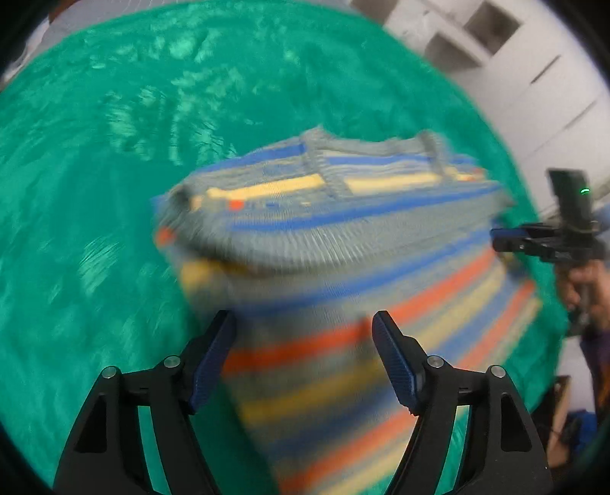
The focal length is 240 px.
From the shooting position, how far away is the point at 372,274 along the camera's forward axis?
0.486ft

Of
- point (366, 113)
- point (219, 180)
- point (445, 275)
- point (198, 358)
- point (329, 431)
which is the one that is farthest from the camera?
point (366, 113)

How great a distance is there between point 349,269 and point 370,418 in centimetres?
10.0

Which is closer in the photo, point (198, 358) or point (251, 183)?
point (198, 358)

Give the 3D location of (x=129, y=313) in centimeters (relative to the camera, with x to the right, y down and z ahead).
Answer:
(-9.7, 3.5, 10.4)

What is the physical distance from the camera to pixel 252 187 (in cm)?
14.5

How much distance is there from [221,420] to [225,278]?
0.083 metres

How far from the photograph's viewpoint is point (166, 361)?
0.231 ft

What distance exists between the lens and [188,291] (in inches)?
4.66

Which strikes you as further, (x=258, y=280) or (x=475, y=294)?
(x=475, y=294)

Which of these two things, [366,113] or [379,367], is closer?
[379,367]

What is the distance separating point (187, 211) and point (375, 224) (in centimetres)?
12.3

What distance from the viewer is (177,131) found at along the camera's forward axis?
148 millimetres

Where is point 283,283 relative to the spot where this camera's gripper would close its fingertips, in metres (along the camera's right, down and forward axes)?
(-0.009, -0.017, 0.001)

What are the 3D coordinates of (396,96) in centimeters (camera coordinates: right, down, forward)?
(13.4, -21.8, 25.6)

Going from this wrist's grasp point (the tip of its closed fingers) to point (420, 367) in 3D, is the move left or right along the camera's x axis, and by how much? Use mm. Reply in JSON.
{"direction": "right", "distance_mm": 44}

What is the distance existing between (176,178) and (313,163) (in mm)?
98

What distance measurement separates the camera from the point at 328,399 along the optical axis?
11.7 centimetres

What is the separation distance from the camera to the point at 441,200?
0.192m

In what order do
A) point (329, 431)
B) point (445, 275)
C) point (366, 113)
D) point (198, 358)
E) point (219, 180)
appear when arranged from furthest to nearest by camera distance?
point (366, 113) → point (445, 275) → point (219, 180) → point (329, 431) → point (198, 358)

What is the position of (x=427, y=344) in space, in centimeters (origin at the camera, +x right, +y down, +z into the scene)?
(9.3, 6.7, 14.5)

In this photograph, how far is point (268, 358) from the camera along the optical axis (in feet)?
0.386

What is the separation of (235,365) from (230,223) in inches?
3.10

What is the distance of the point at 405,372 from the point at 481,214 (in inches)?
9.41

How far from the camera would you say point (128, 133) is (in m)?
0.135

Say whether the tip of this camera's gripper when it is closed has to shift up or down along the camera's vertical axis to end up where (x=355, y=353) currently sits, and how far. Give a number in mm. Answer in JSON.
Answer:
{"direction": "down", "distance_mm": 26}

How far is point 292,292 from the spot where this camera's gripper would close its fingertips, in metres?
0.013
